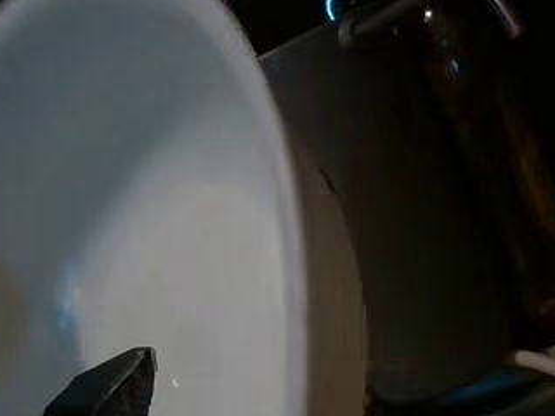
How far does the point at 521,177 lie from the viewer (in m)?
0.477

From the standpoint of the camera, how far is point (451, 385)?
1.500 ft

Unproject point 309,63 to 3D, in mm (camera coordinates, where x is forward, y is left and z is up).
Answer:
(408, -19, 83)

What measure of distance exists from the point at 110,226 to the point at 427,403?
325mm

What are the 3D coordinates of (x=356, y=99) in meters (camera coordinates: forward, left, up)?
(0.417, -0.047, 0.064)

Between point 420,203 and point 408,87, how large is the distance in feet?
0.234

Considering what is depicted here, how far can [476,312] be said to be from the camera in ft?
1.487

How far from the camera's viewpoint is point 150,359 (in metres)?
0.107

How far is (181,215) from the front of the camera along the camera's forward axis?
19.9 centimetres

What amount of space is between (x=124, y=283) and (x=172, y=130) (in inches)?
2.12

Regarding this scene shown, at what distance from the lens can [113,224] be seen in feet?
0.713

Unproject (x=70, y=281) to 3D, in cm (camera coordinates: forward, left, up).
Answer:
(23.0, 6.7, -2.4)

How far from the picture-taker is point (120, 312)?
21.6 cm

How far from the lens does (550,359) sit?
45.3 cm

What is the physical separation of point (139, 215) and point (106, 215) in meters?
0.014

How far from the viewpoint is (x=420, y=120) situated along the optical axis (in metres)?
0.441

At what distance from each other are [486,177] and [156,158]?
32.7 centimetres

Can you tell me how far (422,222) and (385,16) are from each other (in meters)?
0.128
